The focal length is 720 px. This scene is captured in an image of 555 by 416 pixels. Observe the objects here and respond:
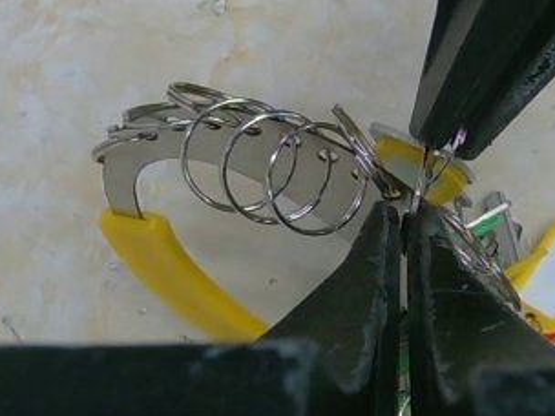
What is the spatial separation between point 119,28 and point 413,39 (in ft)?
0.39

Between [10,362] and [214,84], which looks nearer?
[10,362]

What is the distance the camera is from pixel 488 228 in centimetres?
24.7

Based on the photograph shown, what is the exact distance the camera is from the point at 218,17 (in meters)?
0.30

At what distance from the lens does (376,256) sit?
0.388 feet

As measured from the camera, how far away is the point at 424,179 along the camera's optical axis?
151 millimetres

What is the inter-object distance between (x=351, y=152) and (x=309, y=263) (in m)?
0.12

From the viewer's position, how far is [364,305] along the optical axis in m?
0.10

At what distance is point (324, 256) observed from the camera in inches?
10.03

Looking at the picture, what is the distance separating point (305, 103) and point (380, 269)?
17.3cm

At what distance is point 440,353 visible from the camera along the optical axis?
0.260ft

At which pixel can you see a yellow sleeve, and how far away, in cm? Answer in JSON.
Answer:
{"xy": [178, 269], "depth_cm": 19.3}

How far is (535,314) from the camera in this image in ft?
0.74

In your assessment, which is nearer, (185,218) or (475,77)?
(475,77)

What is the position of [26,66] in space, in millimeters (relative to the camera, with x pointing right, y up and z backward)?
(-98, 56, -297)

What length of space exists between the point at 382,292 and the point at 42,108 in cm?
22.0

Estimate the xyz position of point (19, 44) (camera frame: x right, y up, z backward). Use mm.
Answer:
(-102, 66, -301)

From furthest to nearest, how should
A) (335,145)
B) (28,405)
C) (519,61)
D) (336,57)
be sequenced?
(336,57) > (335,145) > (519,61) > (28,405)
